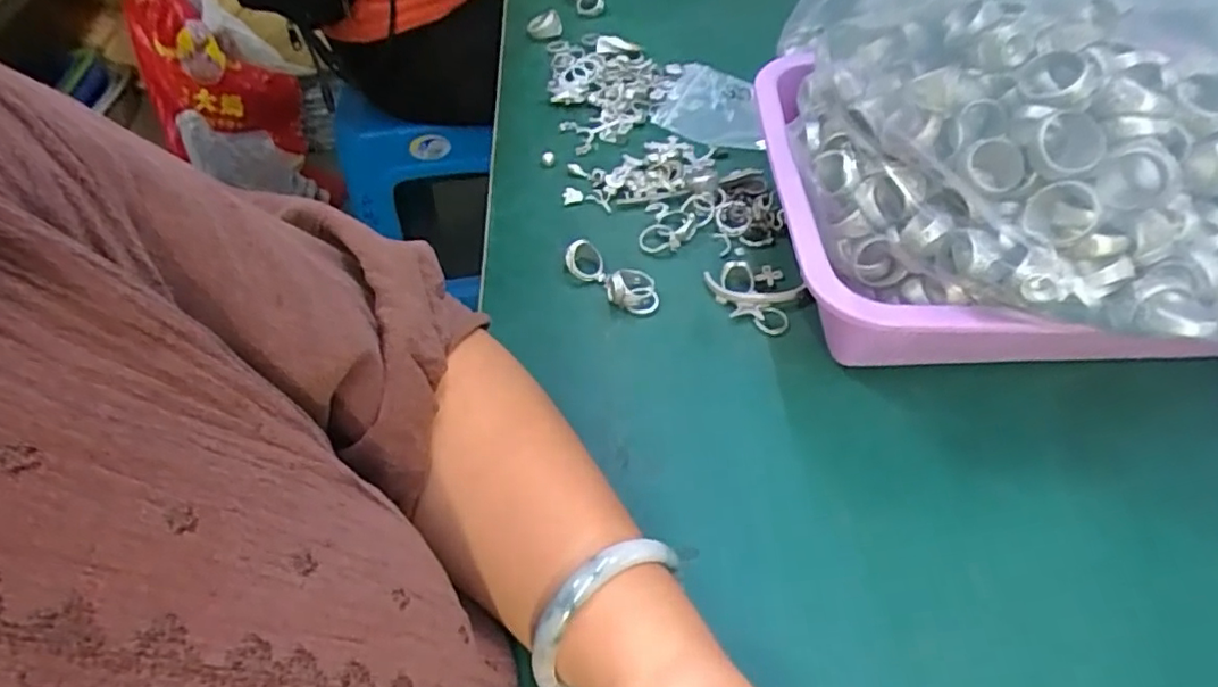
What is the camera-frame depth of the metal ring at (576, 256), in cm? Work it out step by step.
Edges: (585, 239), (585, 282)
Physical size across the line of sight ≈ 2.7 cm
Apparent size = 282 − 239 = 43 px
Focal length ≈ 690 px
Depth = focal length × physical size / apparent size = 690 × 2.7 / 43 = 43.3 cm
